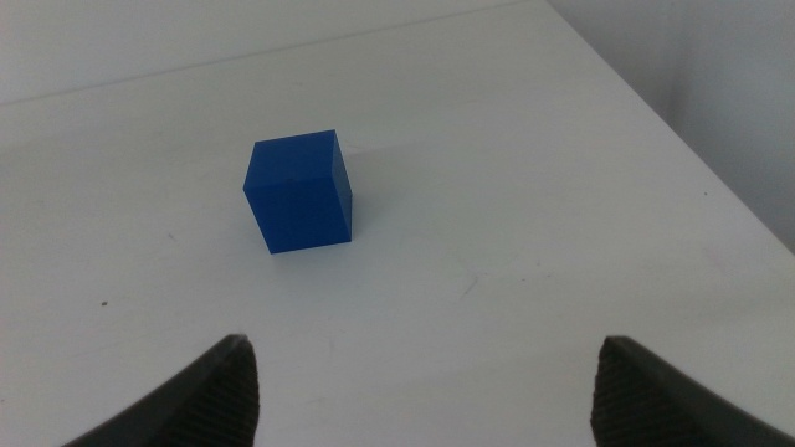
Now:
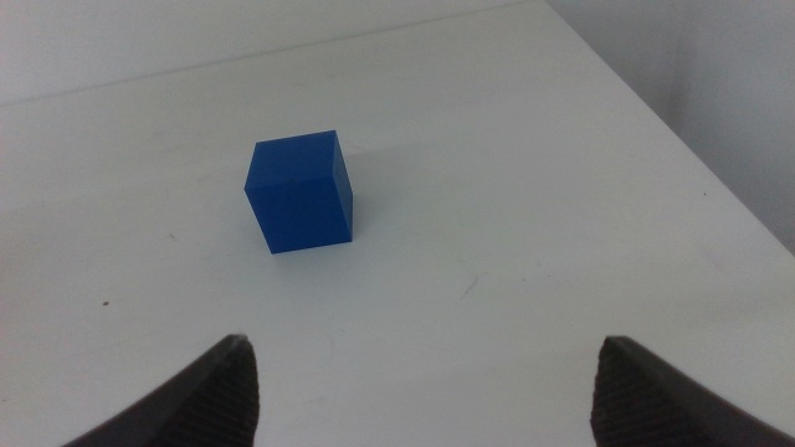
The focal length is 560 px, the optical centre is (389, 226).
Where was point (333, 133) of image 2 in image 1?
[332, 132]
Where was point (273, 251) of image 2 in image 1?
[272, 251]
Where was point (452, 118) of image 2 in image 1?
[452, 117]
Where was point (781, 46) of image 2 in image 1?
[782, 44]
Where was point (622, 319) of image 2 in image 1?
[622, 319]
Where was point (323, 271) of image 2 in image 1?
[322, 271]
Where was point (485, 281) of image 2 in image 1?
[484, 281]
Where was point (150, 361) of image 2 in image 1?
[149, 362]
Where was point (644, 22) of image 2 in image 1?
[644, 20]
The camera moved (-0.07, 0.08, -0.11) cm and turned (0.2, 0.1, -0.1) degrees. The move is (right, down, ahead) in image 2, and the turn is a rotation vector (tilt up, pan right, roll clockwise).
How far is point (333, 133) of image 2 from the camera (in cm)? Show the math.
Match in image 1: (332, 132)
Lens distortion: small
Corrected for the turn = (332, 132) rotated by (-0.2, -0.1, 0.1) degrees = (331, 134)
Parallax in x = 331 − 333 = -2 px, too small to triangulate
Estimated depth ≈ 34.3 cm
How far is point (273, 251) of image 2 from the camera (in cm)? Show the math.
Match in image 1: (272, 251)
Lens distortion: small
Corrected for the turn = (272, 251) rotated by (-0.2, -0.1, 0.1) degrees = (271, 253)
Parallax in x = 271 − 273 = -2 px, too small to triangulate
Estimated depth ≈ 34.7 cm
